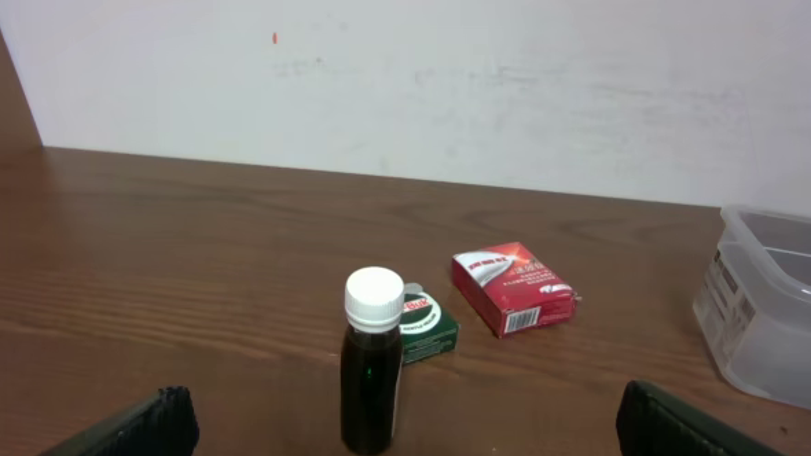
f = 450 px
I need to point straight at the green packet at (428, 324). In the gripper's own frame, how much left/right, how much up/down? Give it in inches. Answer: 0.9 inches to the right, 4.7 inches down
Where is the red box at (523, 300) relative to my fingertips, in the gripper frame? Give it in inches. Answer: 3.9 inches to the right, 4.6 inches down, 8.8 inches forward
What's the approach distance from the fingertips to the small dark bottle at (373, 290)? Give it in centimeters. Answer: 11.3 centimeters
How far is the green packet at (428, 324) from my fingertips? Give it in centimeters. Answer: 23.1 centimeters
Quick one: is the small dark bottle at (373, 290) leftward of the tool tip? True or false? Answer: true
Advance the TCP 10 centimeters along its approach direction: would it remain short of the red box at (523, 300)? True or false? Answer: true
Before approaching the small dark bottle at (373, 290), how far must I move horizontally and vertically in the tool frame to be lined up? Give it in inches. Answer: 0.4 inches to the left, 1.6 inches down
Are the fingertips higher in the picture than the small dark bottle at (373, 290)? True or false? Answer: false
